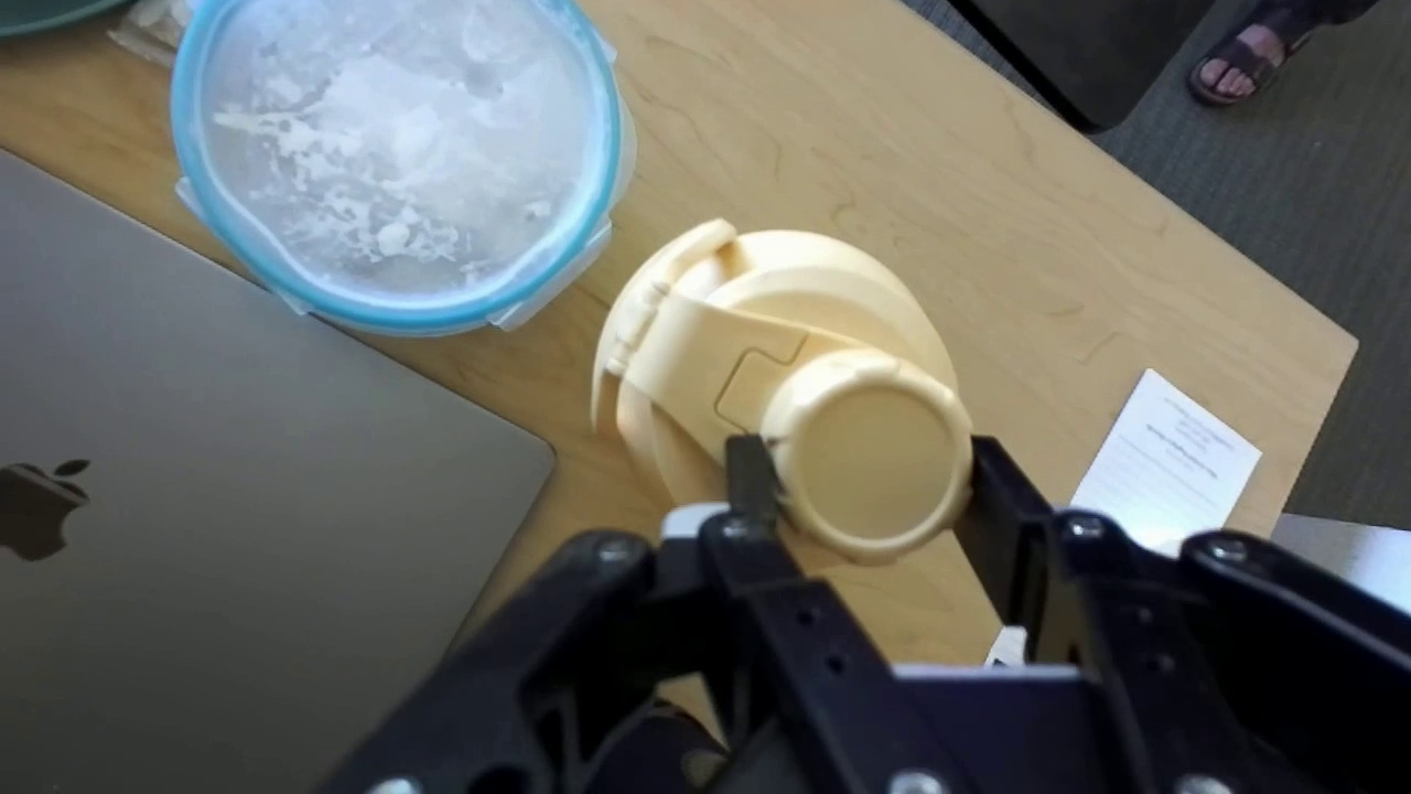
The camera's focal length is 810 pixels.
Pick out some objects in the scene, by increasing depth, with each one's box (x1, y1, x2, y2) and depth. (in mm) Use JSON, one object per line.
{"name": "round clear plastic container", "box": [171, 0, 636, 336], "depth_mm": 316}
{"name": "gray laptop", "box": [0, 151, 552, 794], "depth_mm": 353}
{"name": "white paper card", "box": [1071, 369, 1261, 556], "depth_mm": 477}
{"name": "black chair", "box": [949, 0, 1214, 132], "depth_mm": 496}

